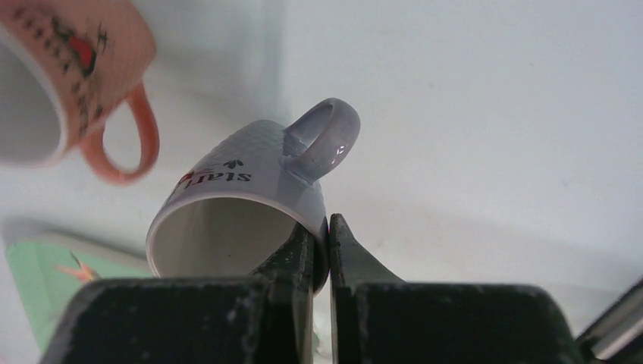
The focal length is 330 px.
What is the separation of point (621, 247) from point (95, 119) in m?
0.344

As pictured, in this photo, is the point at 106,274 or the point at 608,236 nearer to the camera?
the point at 608,236

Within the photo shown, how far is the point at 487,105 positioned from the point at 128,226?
0.291 meters

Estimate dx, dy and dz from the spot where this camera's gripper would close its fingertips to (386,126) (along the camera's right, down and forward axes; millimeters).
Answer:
(39, -53, 53)

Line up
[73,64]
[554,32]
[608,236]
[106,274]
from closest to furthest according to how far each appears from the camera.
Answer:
[73,64] < [554,32] < [608,236] < [106,274]

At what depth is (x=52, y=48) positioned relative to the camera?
114 millimetres

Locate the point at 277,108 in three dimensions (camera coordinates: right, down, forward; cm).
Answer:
(-2.9, -4.6, 20.3)

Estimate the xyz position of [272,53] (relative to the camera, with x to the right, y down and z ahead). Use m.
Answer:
(-0.029, -0.073, 0.184)

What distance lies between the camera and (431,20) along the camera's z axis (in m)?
0.166

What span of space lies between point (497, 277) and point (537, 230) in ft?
0.186

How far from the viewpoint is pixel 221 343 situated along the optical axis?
3.3 centimetres

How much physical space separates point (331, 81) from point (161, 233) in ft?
0.401

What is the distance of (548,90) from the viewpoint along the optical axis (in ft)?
0.592

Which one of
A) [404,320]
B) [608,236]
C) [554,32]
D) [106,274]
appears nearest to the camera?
[404,320]

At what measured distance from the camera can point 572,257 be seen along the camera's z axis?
0.251 meters

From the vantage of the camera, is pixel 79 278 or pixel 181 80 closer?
pixel 181 80

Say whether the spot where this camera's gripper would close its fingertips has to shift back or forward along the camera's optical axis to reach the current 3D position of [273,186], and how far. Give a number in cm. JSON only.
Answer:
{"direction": "back", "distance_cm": 3.5}

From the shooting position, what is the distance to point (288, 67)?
7.38 inches

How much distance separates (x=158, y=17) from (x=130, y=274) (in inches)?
9.70

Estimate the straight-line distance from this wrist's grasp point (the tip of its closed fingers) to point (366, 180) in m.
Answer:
0.086

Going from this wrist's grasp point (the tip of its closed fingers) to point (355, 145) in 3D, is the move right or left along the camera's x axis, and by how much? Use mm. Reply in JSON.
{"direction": "right", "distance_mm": 21}

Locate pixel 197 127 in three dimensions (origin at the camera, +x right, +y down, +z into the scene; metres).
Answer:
(-0.084, -0.036, 0.216)

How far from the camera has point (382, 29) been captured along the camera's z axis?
6.74 inches

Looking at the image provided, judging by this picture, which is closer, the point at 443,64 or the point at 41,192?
the point at 443,64

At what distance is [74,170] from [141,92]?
0.121 metres

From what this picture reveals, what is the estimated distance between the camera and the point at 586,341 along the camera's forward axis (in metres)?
0.314

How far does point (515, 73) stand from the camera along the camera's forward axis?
0.582 feet
